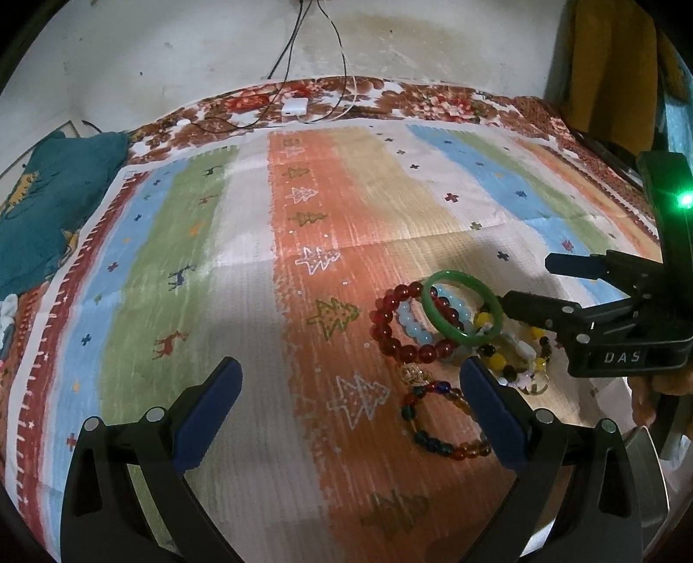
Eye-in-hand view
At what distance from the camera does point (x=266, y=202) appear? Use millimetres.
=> around 327 mm
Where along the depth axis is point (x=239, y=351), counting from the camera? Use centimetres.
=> around 18.7 cm
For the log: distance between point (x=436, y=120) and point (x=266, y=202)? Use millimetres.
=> around 586 mm
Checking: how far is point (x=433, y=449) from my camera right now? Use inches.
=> around 5.5 in
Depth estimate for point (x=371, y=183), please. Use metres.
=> around 0.360 m
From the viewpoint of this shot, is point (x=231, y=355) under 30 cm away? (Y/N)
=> Y
